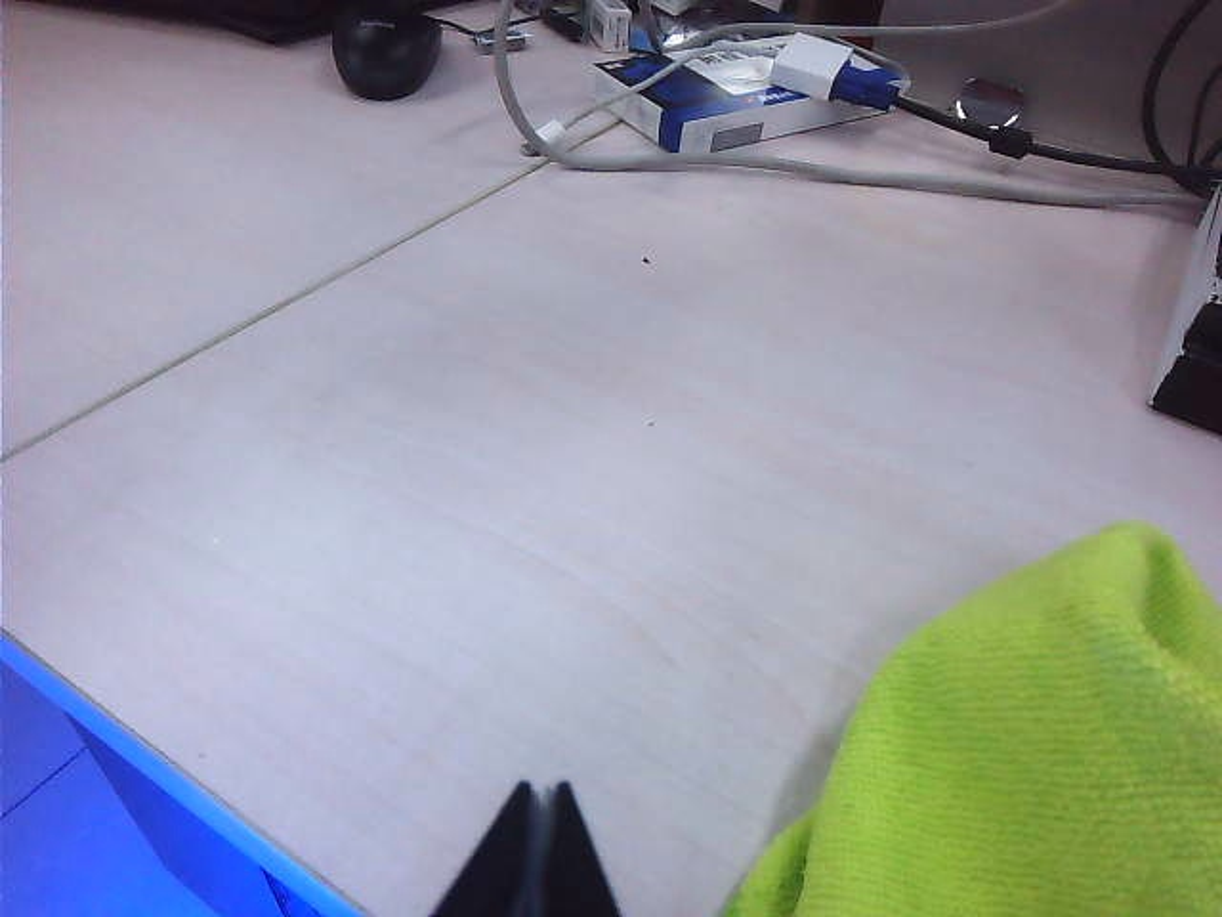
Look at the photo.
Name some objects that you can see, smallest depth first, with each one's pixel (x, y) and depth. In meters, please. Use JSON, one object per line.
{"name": "lime green cloth", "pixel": [1049, 744], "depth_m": 0.165}
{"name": "black cable", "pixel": [1152, 83], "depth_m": 0.493}
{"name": "blue and white box", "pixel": [726, 98], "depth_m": 0.514}
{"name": "black computer mouse", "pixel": [382, 50], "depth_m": 0.515}
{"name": "black cable", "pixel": [1014, 142], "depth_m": 0.516}
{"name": "white and blue connector", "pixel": [816, 67], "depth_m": 0.527}

